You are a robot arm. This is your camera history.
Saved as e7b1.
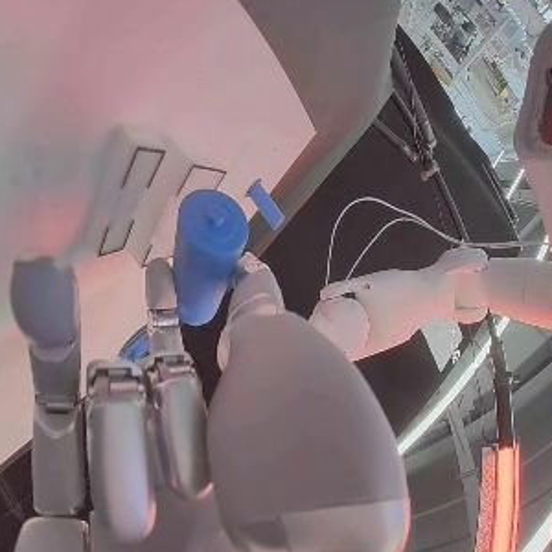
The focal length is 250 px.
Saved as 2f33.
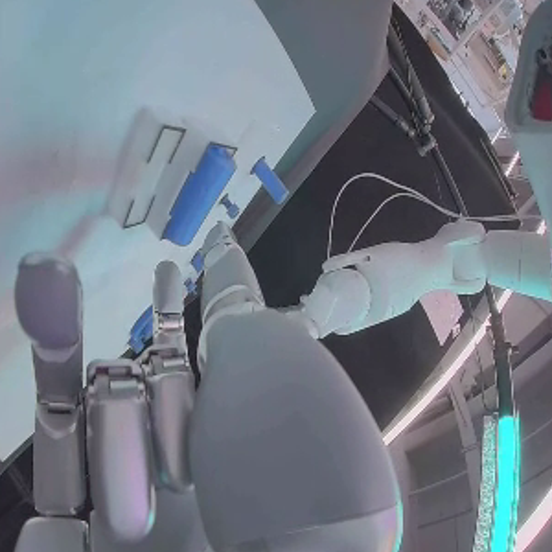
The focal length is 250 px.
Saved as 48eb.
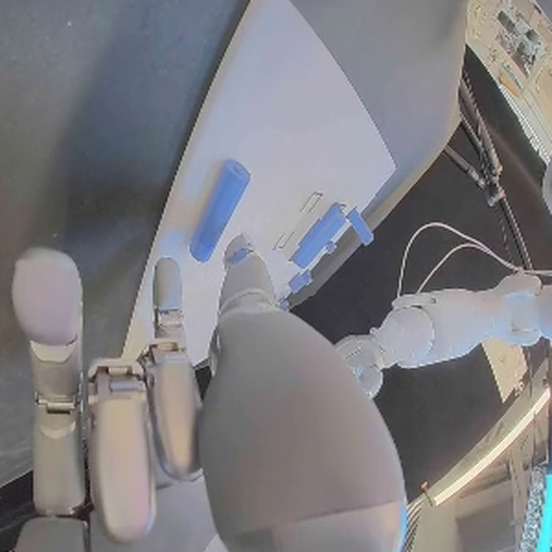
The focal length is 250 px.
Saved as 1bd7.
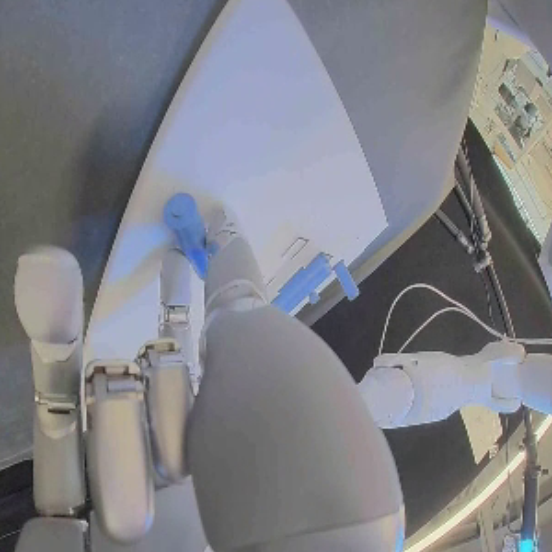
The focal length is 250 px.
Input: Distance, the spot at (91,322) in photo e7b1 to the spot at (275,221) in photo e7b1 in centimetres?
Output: 18.0 centimeters
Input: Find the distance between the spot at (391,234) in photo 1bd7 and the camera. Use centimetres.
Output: 47.5 centimeters
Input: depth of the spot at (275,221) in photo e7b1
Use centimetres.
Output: 23.8 centimeters
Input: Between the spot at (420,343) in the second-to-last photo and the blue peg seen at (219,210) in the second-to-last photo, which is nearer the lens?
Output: the blue peg seen at (219,210) in the second-to-last photo
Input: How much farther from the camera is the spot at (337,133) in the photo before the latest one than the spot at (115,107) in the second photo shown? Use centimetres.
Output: 9.7 centimeters
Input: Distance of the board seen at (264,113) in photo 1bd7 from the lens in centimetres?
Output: 9.4 centimeters
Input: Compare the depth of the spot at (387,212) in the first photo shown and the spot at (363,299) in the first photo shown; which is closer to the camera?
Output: the spot at (363,299) in the first photo shown
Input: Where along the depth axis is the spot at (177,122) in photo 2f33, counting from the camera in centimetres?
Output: 10.9 centimeters
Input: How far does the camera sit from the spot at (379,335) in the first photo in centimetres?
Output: 40.3 centimeters
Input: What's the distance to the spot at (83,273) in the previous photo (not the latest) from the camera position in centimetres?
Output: 9.7 centimeters
